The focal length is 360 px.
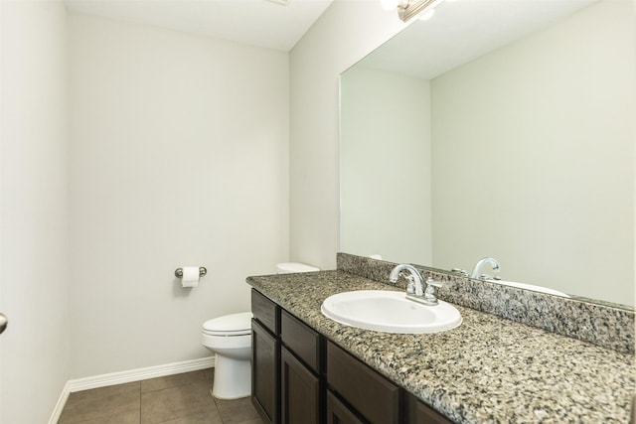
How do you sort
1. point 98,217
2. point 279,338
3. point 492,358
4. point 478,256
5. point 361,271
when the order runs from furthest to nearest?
point 98,217 > point 361,271 > point 279,338 > point 478,256 > point 492,358

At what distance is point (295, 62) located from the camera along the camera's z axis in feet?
9.32

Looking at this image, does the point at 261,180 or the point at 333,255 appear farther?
the point at 261,180

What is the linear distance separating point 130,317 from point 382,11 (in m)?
2.49

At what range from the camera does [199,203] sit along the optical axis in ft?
8.71

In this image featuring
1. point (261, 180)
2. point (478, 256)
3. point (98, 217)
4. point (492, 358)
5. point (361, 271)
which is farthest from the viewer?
point (261, 180)

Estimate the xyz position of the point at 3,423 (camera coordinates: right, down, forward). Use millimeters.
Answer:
(-1115, 750, 1259)

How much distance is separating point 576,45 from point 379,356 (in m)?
1.00

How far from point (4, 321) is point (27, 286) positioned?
2.63 feet

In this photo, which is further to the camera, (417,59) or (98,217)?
(98,217)

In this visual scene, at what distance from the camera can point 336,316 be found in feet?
3.84

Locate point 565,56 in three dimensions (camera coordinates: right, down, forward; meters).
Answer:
(0.70, -0.44, 1.01)

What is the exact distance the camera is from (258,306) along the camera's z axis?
179 centimetres

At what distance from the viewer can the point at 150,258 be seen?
8.28 ft

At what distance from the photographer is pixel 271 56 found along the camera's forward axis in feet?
9.55

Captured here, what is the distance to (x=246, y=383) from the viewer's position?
7.47 ft

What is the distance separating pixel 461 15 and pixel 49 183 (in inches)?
84.9

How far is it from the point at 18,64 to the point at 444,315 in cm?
192

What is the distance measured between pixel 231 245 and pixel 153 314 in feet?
2.36

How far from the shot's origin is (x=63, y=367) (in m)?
2.17

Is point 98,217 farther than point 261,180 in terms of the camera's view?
No

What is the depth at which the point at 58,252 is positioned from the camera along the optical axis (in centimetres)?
208

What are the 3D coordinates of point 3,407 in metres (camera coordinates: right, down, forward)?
(-1.12, 0.70, 1.27)
